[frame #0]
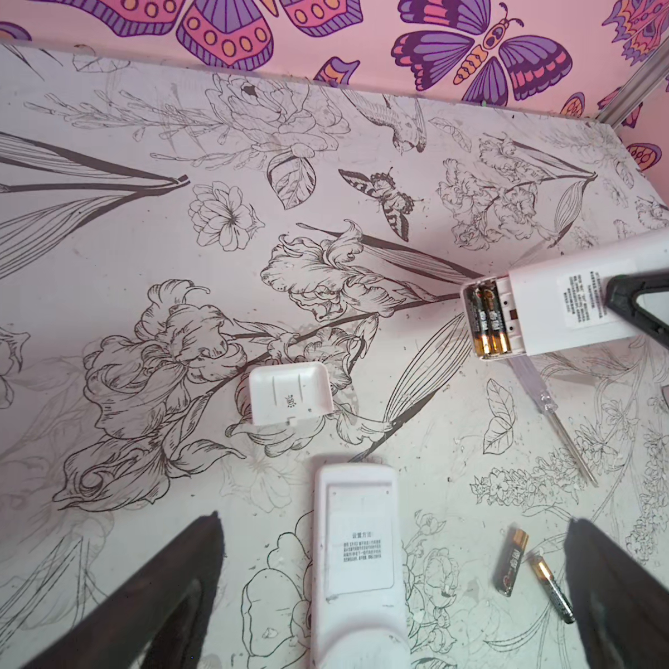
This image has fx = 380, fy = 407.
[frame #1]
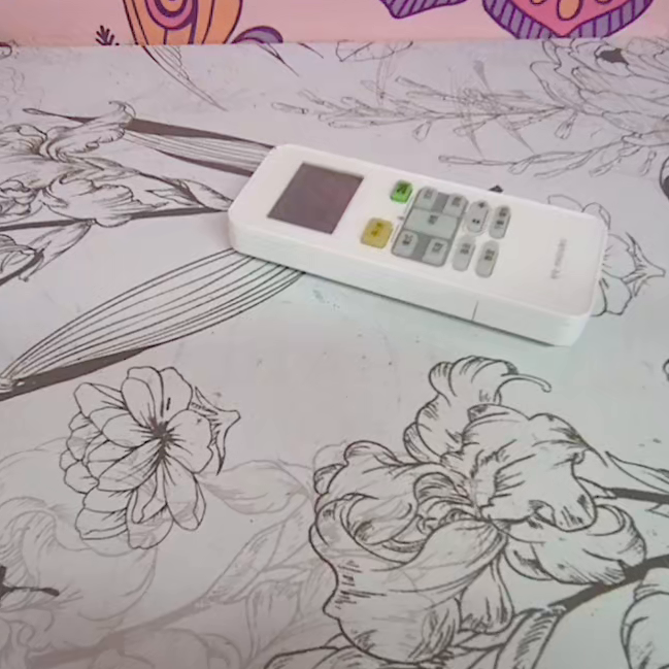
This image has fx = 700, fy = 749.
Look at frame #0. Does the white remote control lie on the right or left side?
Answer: right
